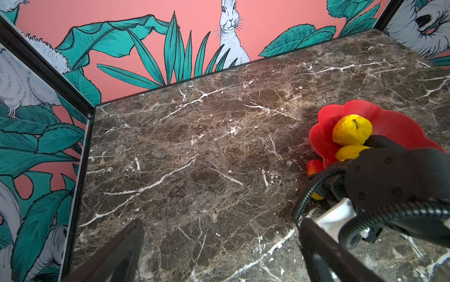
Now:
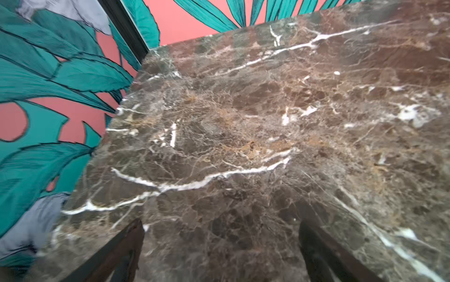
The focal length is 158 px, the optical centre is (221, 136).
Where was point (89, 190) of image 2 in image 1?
[93, 209]
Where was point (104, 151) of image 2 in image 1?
[92, 186]
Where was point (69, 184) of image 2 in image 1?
[64, 218]
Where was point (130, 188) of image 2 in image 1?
[121, 197]
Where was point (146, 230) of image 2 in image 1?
[138, 210]
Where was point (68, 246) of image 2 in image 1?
[94, 237]
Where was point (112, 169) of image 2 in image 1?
[104, 193]
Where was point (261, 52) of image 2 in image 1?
[177, 106]
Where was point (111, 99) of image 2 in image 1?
[73, 152]
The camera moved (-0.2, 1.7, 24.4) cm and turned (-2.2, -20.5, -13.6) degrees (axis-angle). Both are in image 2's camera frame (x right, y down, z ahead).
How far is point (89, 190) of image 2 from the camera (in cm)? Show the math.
Match in image 1: (93, 209)
Lens distortion: small
Without the rotation = (93, 209) rotated by (2.2, 20.5, 13.6) degrees = (159, 169)
Disparity in x = 159 - 89 = 70 px
Pixels from centre = 159 - 221 = -62 px
Depth = (focal length * move right - pixels from centre * move ahead) / disparity = (158 * (-0.2) - (-62) * 24.4) / 70 = (-31.6 - (-1512.8)) / 70 = 1481.2 / 70 = 21.2 cm
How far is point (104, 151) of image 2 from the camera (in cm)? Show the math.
Match in image 1: (92, 186)
Lens distortion: small
Without the rotation = (92, 186) rotated by (2.2, 20.5, 13.6) degrees = (162, 151)
Disparity in x = 162 - 104 = 58 px
Pixels from centre = 162 - 221 = -59 px
Depth = (focal length * move right - pixels from centre * move ahead) / disparity = (158 * (-0.2) - (-59) * 24.4) / 58 = (-31.6 - (-1439.6)) / 58 = 1408 / 58 = 24.3 cm
